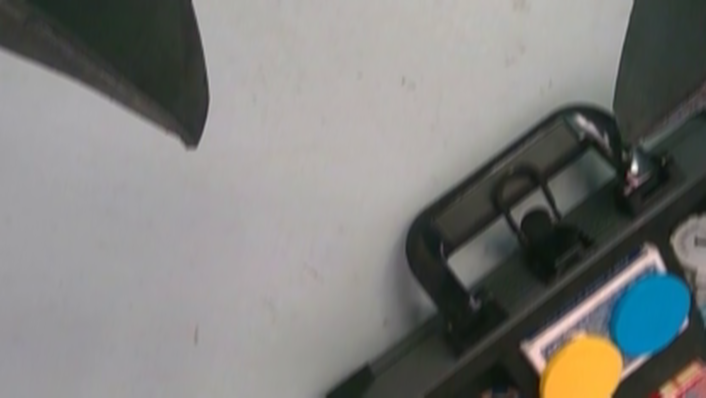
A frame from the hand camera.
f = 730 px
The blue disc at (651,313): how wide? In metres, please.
0.051 m.
